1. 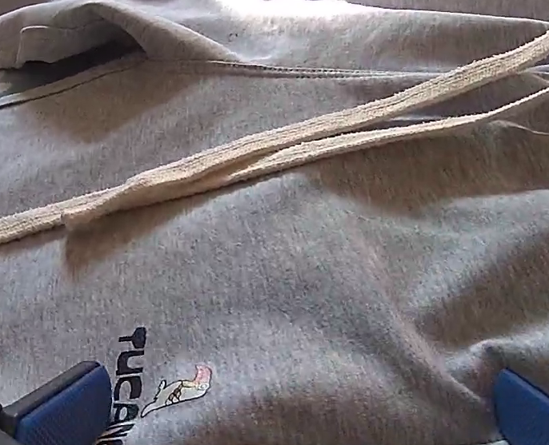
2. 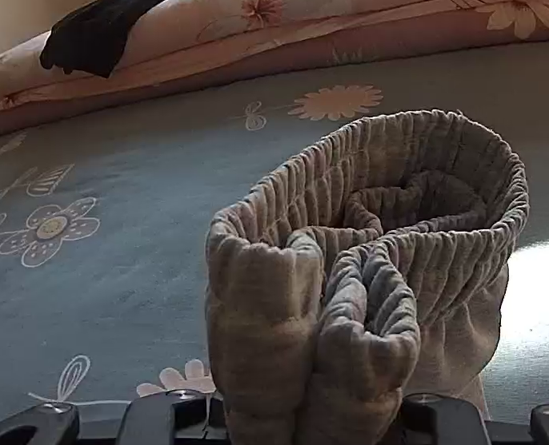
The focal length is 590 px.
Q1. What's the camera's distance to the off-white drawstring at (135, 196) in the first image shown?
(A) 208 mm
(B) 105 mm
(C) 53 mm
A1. (A)

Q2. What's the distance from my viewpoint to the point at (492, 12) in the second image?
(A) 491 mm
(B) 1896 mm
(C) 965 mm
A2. (C)

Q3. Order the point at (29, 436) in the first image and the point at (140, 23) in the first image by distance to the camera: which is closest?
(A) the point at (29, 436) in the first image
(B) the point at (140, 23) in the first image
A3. (A)

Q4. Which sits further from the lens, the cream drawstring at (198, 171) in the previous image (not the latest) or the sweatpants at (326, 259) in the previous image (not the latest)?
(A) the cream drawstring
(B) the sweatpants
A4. (A)

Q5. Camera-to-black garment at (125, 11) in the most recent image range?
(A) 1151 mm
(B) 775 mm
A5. (A)

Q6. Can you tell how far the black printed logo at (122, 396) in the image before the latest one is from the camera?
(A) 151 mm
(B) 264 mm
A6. (A)

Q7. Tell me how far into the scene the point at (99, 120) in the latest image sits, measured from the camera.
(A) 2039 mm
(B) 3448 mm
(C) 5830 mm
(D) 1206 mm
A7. (D)

